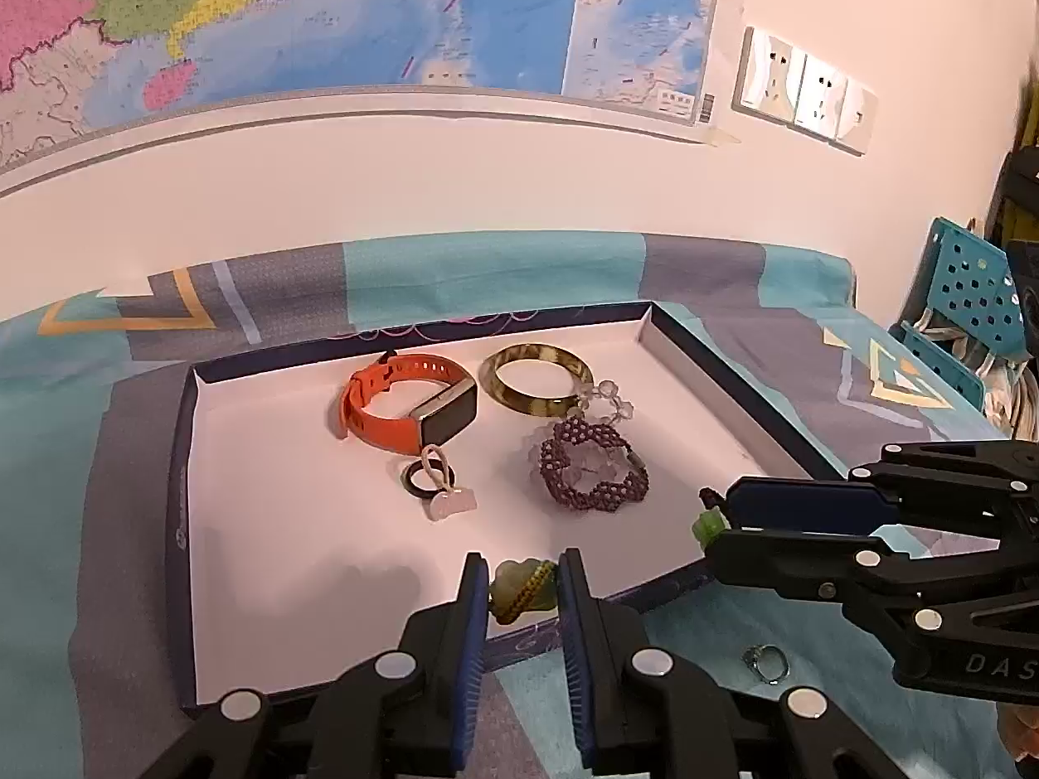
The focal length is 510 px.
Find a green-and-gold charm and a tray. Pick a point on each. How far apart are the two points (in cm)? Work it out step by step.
Green-and-gold charm: at (519, 592), depth ≈ 12.1 cm
Tray: at (182, 482), depth ≈ 18.1 cm
Gap in the image plane ≈ 14.3 cm
Depth gap = 18.1 - 12.1 = 6.0 cm
Distance = sqrt(gap in the image plane^2 + depth gap^2) = sqrt(14.3^2 + 6.0^2) = 15.5 cm
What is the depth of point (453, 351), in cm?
29.3
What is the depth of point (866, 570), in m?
0.10
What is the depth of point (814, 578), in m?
0.12
